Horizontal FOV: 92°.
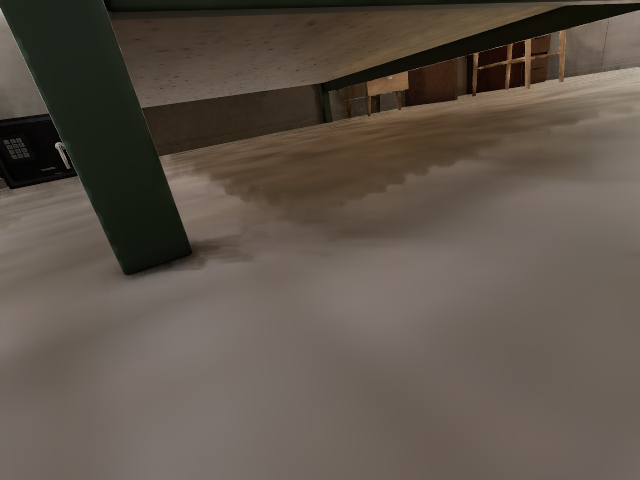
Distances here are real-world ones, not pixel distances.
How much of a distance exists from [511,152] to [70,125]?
1.770 ft

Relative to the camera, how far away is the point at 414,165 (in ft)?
1.655

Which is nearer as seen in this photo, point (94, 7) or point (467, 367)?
point (467, 367)

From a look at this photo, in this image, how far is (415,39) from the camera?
1.178 metres

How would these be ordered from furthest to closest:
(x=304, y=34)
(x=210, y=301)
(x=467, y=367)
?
(x=304, y=34) > (x=210, y=301) > (x=467, y=367)

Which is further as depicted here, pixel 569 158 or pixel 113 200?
pixel 569 158

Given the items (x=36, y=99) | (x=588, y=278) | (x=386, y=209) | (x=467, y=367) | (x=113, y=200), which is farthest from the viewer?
(x=36, y=99)

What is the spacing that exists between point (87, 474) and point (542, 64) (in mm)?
3836

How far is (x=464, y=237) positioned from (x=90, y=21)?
31.5cm

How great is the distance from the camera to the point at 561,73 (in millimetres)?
2283

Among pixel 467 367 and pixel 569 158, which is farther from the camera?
pixel 569 158

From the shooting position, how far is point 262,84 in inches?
69.52

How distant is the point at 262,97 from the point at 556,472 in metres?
2.473

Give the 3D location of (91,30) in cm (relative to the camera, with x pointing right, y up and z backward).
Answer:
(-16.3, 15.0, -22.2)

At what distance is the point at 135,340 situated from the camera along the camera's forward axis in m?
0.186

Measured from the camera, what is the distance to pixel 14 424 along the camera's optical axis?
141 millimetres

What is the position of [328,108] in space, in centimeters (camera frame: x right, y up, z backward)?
(6.7, 103.9, -245.7)

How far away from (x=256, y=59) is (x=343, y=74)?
3.858ft

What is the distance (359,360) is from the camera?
0.467ft

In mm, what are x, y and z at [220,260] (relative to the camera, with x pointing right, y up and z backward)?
(-88, -18, -276)

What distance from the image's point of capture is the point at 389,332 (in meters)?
0.156

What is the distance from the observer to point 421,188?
0.378 metres

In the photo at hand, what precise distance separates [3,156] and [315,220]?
185.7 cm
